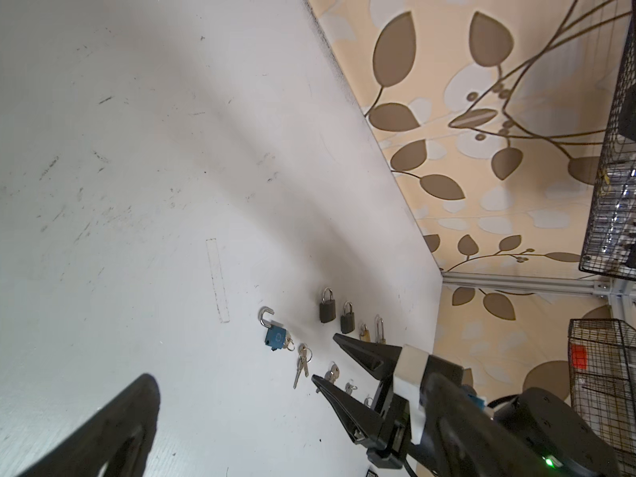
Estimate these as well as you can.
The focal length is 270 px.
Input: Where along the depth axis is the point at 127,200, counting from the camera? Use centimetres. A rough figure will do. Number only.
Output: 22
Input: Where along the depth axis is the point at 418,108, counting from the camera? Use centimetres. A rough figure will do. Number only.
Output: 54
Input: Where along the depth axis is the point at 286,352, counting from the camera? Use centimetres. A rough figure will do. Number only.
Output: 37
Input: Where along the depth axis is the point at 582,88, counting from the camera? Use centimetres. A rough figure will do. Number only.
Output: 45
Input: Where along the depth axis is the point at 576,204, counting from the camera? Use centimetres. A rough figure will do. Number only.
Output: 62
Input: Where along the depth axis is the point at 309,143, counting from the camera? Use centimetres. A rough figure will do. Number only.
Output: 41
